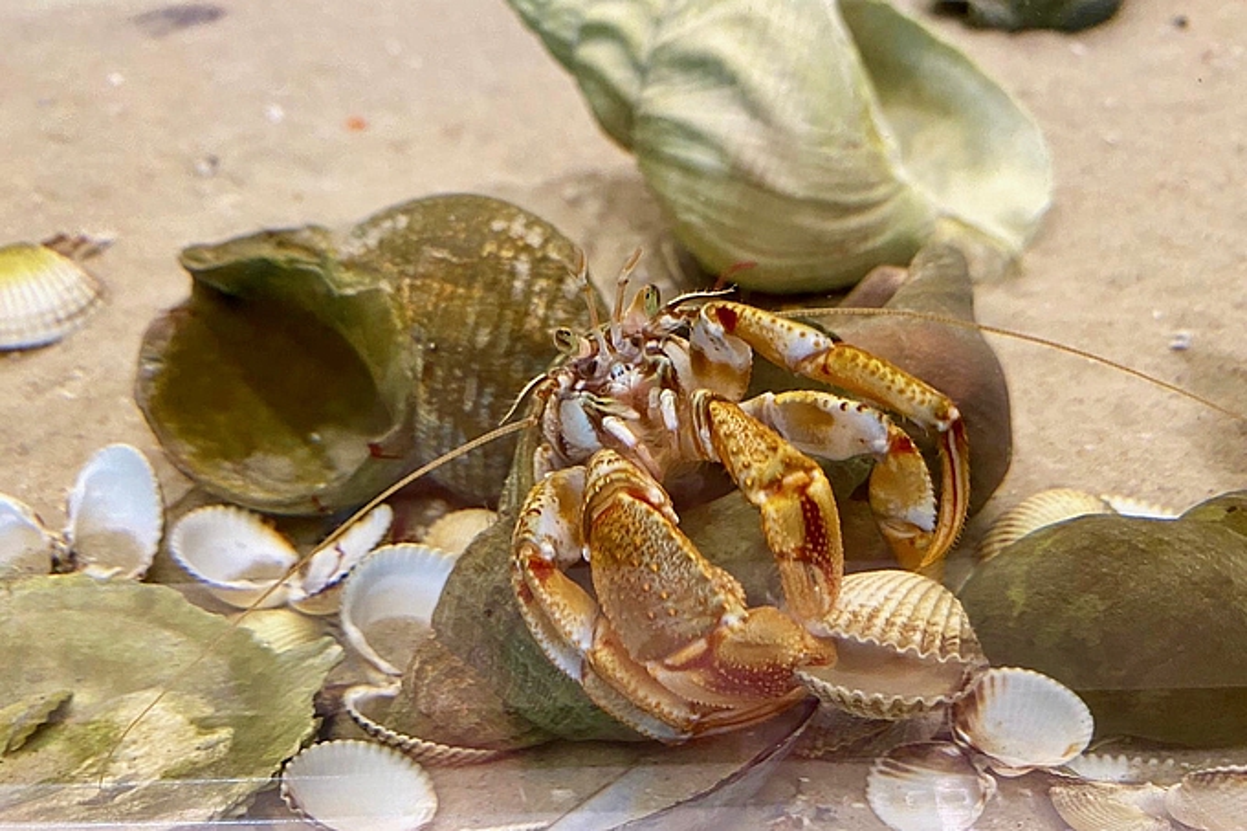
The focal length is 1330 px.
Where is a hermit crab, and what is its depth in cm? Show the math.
Location: (767, 448)
Endpoints: (565, 672), (848, 345)
Span in the image = √((848 - 565)² + (672 - 345)²) = 432 px
Physical span ≈ 7.8 cm
Depth = focal length · physical span / span in the image = 1330 · 7.8 / 432 = 24.0 cm
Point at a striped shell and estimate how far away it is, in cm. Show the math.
Location: (895, 648)
Endpoints: (802, 679), (969, 622)
Span in the image = √((969 - 802)² + (679 - 622)²) = 176 px
Physical span ≈ 2.9 cm
Depth = focal length · physical span / span in the image = 1330 · 2.9 / 176 = 21.9 cm
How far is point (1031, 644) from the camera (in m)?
0.238
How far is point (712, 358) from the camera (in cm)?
25.9
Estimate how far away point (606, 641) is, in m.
0.228
